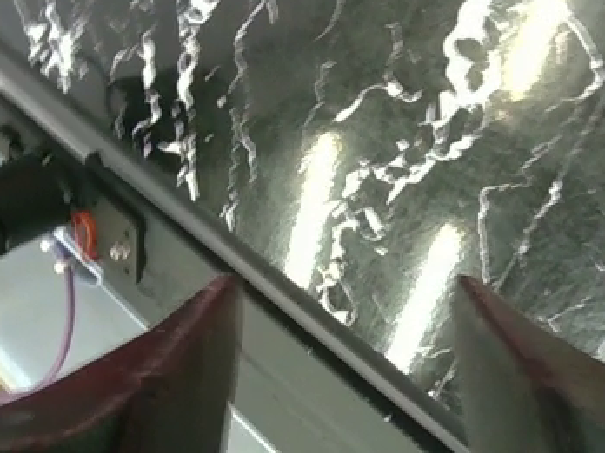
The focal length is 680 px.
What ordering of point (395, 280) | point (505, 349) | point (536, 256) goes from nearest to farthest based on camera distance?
point (505, 349), point (536, 256), point (395, 280)

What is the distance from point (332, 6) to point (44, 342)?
0.611m

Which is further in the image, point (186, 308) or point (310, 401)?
point (310, 401)

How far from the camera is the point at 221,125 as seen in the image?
38.2 cm

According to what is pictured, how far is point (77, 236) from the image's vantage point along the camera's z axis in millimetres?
549

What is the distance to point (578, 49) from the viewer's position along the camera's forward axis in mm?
224

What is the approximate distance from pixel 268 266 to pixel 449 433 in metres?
0.140

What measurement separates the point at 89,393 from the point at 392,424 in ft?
1.077

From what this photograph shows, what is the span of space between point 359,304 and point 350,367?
0.052 m

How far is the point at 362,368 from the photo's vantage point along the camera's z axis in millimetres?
393

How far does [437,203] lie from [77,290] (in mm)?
434

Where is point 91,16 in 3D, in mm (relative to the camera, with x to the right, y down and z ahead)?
(-131, -131, 427)

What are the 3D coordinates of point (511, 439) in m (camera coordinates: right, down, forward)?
(0.031, 0.032, 0.101)

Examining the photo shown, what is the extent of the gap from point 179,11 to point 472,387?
0.290 metres

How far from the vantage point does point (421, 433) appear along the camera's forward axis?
0.380 m

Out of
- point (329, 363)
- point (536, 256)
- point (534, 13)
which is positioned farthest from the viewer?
point (329, 363)

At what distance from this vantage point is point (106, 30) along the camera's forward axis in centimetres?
42.1

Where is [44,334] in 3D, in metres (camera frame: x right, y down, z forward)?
(-0.278, 0.116, 0.763)

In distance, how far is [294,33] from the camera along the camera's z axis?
0.313m

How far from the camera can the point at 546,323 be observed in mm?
284

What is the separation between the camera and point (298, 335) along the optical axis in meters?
0.424

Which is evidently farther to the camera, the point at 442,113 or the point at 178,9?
the point at 178,9

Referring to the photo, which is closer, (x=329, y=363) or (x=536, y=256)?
(x=536, y=256)
